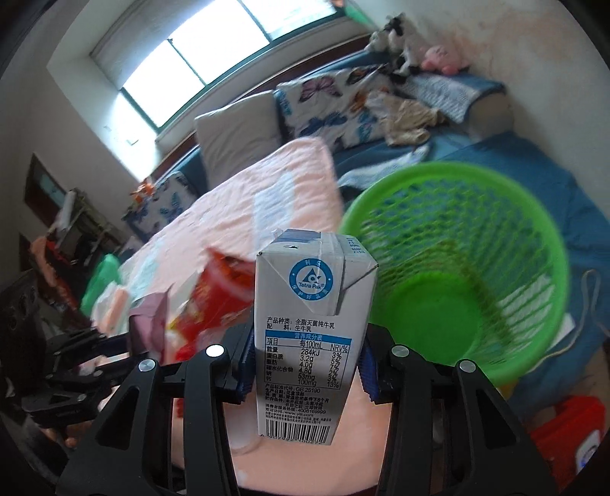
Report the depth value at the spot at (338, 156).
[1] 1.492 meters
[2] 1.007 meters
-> 2
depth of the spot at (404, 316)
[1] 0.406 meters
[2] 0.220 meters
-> 1
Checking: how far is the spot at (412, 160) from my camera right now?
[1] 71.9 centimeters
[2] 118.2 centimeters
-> 1
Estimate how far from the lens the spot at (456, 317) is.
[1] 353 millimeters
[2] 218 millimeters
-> 1
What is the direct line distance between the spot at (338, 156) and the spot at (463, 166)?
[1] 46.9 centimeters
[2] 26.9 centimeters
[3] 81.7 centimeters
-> 3
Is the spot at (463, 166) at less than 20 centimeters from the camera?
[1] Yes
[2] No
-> 2
